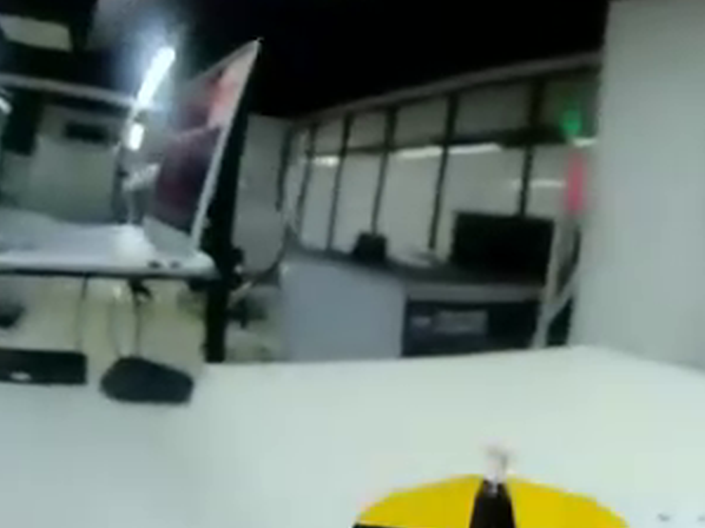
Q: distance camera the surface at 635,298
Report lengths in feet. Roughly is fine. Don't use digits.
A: eight feet
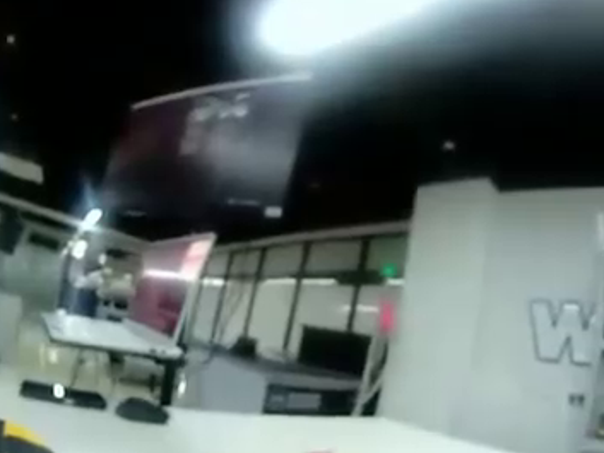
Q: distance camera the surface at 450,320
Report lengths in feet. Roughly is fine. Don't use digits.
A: nine feet
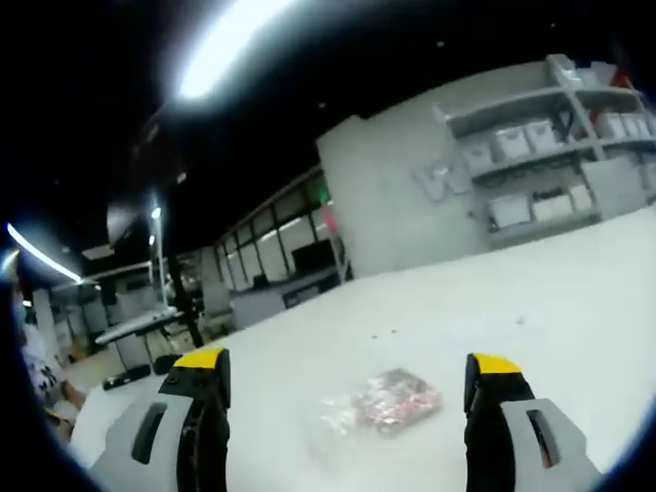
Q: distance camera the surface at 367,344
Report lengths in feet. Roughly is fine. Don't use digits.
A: one foot
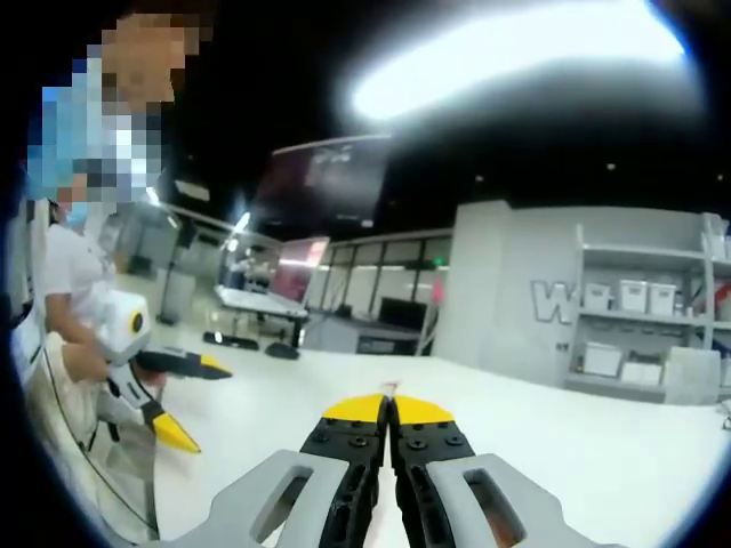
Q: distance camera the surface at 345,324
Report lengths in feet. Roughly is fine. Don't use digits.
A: eight feet
